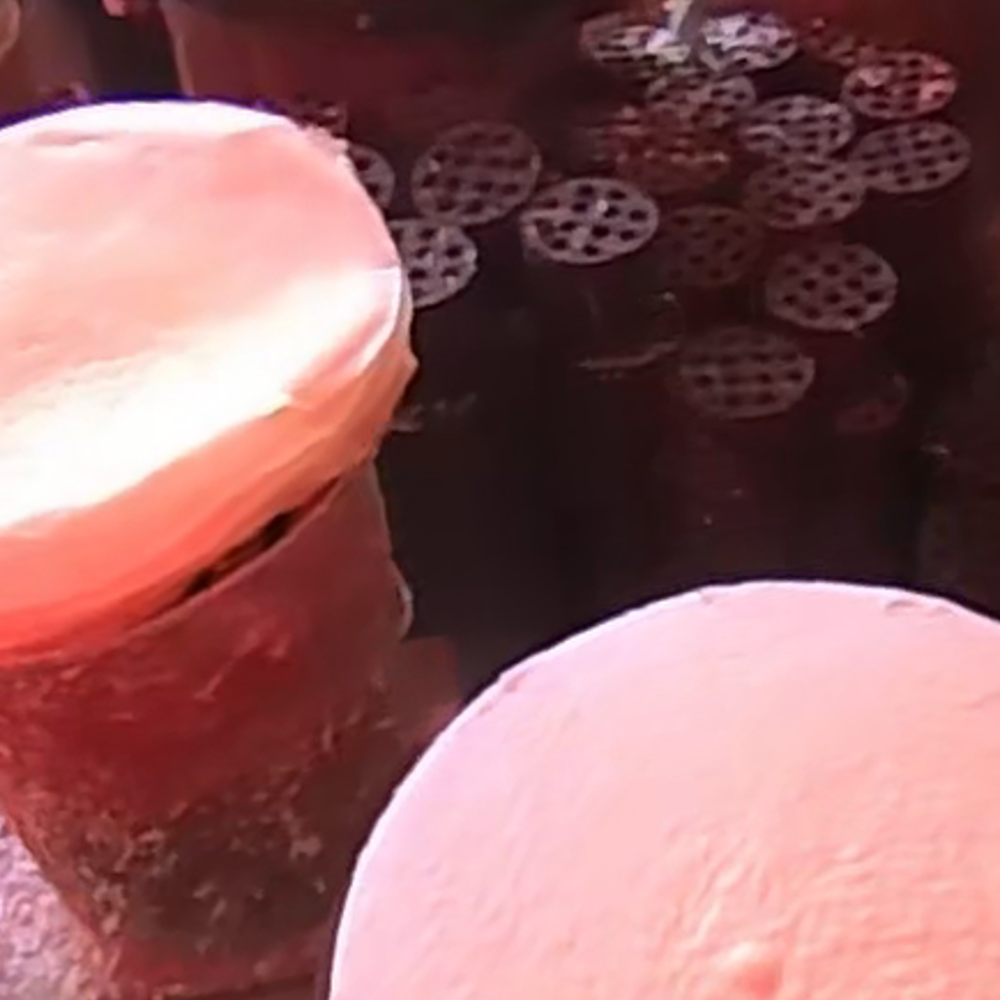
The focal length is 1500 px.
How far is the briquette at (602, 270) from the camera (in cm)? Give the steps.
Edges: (592, 177), (592, 361)
Actual size: about 13.6 cm
Apparent size = 361 - 177 = 184 px
Depth = focal length * actual size / apparent size = 1500 * 13.6 / 184 = 110.9 cm
